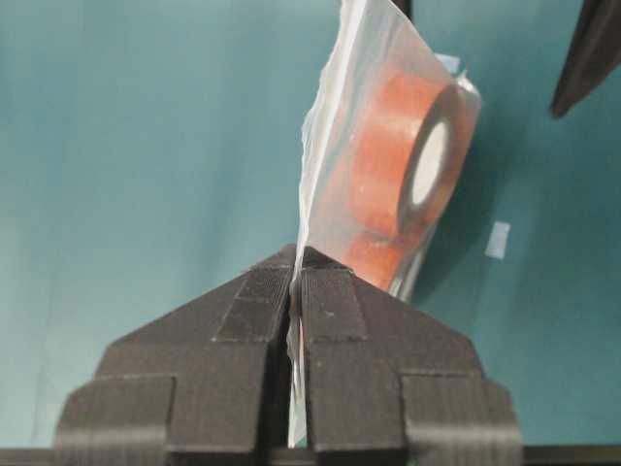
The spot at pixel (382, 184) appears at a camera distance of 21 cm.
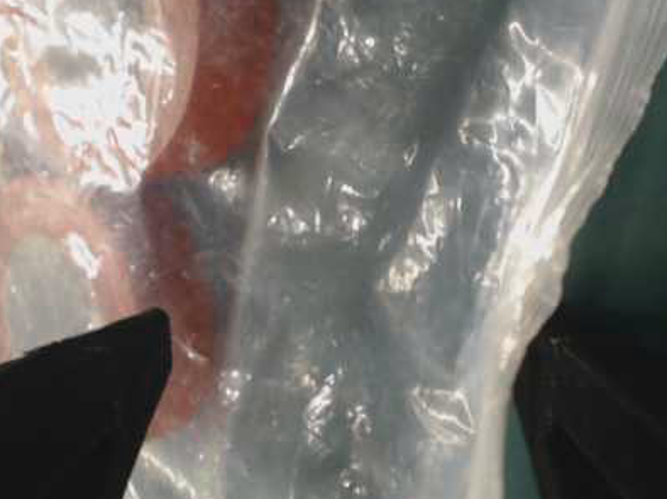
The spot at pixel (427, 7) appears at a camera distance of 16 cm.
